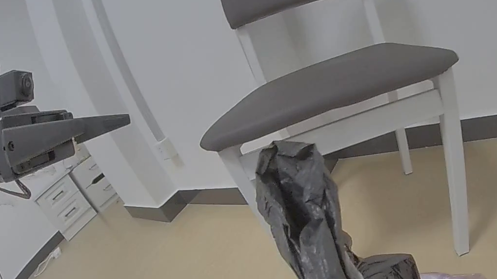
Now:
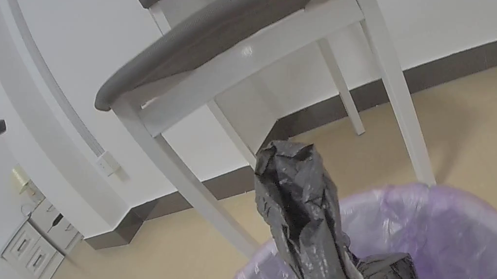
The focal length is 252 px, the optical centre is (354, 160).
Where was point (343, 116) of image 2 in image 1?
[393, 150]
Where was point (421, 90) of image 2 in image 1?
[472, 141]
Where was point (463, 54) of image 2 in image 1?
out of view
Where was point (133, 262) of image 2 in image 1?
[174, 242]
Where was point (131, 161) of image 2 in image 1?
[190, 152]
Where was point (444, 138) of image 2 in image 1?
[483, 197]
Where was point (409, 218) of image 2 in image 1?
out of view
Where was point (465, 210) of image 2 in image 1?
out of view
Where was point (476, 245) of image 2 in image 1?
out of view
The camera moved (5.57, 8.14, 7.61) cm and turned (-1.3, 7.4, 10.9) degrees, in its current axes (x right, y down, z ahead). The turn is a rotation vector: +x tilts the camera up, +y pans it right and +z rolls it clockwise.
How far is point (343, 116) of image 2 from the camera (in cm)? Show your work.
In image 1: (393, 150)
Lens distortion: small
Corrected for the turn = (393, 150) rotated by (1.3, -7.4, -10.9) degrees = (357, 140)
Shift in y = 140 − 116 = 24 px
Pixels from centre = 140 − 160 = -20 px
Depth = (focal length × move down − pixels from centre × move ahead) ÷ shift = (252 × 8.14 − (-20) × 7.61) ÷ 24 = (2051.28 − (-152.2)) ÷ 24 = 2203.48 ÷ 24 = 91.8 cm
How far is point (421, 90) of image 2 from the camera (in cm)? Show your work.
In image 1: (472, 141)
Lens distortion: too large to triangulate
Estimated depth ≈ 85.3 cm
